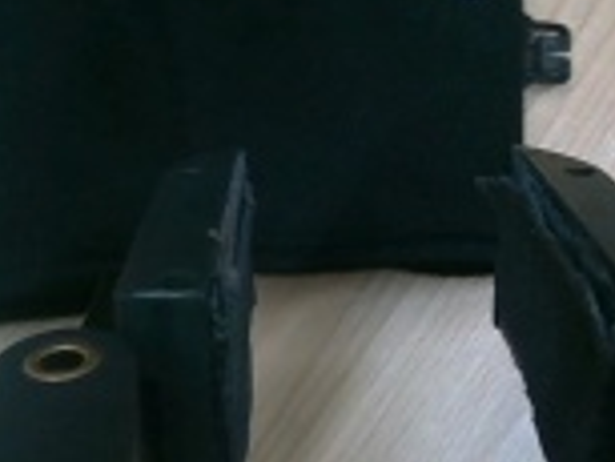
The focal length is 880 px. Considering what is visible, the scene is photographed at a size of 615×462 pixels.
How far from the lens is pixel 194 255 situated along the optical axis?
84 mm

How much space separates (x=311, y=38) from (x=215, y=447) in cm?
7.8

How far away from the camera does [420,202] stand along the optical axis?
140 millimetres

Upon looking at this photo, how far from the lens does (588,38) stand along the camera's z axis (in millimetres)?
160

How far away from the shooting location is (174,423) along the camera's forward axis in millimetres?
81

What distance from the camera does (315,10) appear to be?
0.460ft

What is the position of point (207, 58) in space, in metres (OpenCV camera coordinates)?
(-0.016, -0.027, 0.138)

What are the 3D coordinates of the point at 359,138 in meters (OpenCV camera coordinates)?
(0.008, -0.015, 0.139)

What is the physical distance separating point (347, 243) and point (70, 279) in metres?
0.043

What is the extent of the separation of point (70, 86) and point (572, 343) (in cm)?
8.4

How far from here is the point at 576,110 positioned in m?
0.156

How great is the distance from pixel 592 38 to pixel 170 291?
4.42 inches

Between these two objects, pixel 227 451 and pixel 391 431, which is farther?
pixel 391 431

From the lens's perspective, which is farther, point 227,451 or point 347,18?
point 347,18

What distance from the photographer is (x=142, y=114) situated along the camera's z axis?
13.4 centimetres

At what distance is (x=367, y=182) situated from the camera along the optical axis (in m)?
0.139

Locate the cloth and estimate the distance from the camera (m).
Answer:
(219, 18), 0.138 m

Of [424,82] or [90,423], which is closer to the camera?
[90,423]
